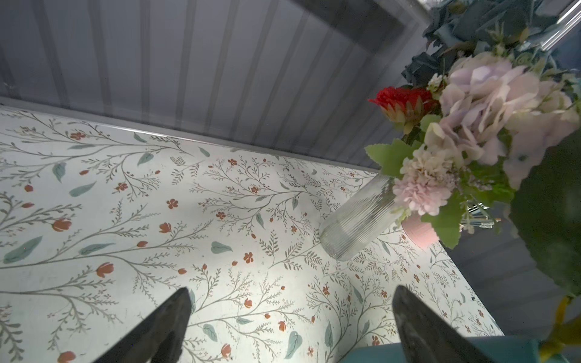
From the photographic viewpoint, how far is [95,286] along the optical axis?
0.722 feet

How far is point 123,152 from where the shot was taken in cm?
32.8

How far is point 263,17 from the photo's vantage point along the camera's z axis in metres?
0.329

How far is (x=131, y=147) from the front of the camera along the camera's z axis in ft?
1.112

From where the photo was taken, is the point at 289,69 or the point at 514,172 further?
the point at 289,69

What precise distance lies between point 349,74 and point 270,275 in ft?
1.354

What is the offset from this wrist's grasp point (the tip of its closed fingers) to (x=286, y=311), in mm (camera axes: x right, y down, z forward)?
(-6, 126, 199)

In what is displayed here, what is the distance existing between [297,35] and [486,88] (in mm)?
308

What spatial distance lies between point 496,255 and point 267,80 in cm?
72.8

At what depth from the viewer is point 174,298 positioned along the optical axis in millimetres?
84

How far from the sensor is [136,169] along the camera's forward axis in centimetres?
32.1

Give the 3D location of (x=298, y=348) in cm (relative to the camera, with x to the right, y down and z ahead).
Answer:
(1.1, 21.0, 27.3)

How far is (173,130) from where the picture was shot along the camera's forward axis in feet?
1.359

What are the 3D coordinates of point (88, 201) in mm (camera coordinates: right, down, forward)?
(-264, 24, 265)

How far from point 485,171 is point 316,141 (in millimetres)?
433

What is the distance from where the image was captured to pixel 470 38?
225mm

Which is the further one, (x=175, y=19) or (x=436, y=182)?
(x=175, y=19)

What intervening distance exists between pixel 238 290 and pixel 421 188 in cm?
25.4

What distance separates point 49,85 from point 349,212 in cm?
51.8

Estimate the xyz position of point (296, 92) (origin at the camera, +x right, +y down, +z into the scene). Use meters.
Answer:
(0.014, -0.183, 0.445)

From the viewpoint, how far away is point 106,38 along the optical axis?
0.296 meters

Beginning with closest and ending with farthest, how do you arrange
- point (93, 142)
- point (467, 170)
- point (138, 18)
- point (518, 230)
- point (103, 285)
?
point (518, 230), point (467, 170), point (103, 285), point (138, 18), point (93, 142)

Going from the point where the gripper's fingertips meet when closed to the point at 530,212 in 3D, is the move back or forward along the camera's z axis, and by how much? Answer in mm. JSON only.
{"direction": "forward", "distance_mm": 37}

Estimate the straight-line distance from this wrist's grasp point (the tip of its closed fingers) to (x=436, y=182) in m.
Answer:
0.145

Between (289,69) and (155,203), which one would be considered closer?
(155,203)

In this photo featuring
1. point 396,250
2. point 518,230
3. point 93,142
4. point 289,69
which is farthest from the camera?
point 396,250

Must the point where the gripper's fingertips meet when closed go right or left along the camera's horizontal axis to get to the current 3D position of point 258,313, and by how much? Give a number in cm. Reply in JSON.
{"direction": "left", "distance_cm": 4.4}
